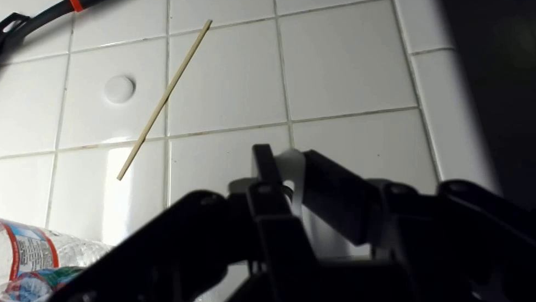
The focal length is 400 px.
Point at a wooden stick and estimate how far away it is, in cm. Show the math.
Pixel: (204, 31)
Opposite edges: (117, 179), (209, 20)
Size in the image = sqrt((209 - 117)^2 + (179 - 20)^2) = 184 px
Physical size: about 18.1 cm
Depth = focal length * physical size / size in the image = 400 * 18.1 / 184 = 39.3 cm
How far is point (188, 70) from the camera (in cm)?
39.1
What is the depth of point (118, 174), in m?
0.365
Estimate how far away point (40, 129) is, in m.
0.406
